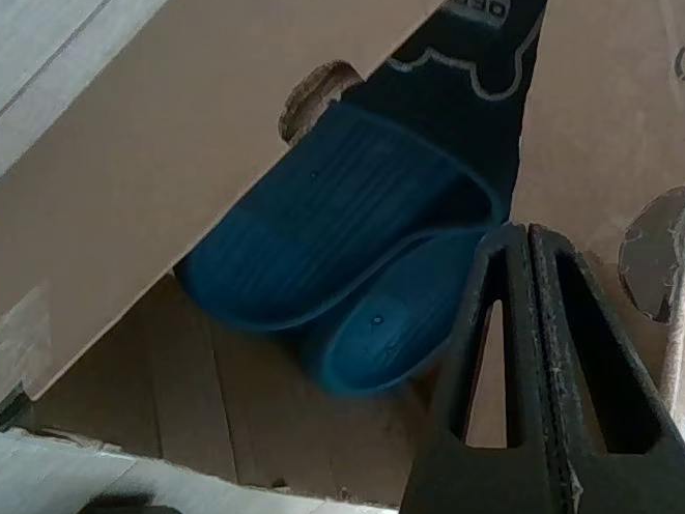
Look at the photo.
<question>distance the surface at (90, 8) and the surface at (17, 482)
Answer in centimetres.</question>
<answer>30.1 centimeters.</answer>
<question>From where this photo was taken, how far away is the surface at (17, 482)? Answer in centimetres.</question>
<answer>43.8 centimeters.</answer>
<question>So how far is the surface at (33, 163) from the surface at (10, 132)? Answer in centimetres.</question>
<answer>1.4 centimeters.</answer>
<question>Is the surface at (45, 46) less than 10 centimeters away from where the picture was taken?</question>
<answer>No.</answer>
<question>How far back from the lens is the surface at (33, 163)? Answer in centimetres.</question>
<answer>29.1 centimeters.</answer>
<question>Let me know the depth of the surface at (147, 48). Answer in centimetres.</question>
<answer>27.0 centimeters.</answer>
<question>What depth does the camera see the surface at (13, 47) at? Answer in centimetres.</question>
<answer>26.9 centimeters.</answer>
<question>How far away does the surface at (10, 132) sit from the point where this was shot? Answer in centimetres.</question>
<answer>29.1 centimeters.</answer>
